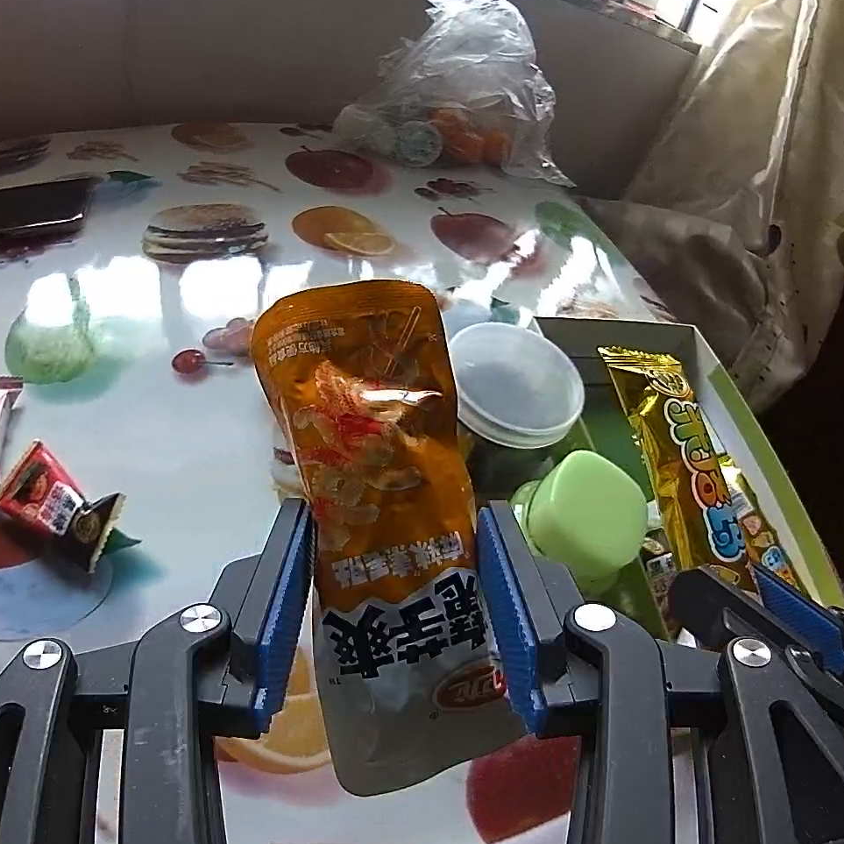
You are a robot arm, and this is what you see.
Depth-wise, of the phone at (41, 208) and the orange snack pouch at (352, 365), the nearer is the orange snack pouch.
The orange snack pouch at (352, 365) measures 0.03m across.
Along the camera's viewing axis, the box at (581, 338) is 0.33m out.
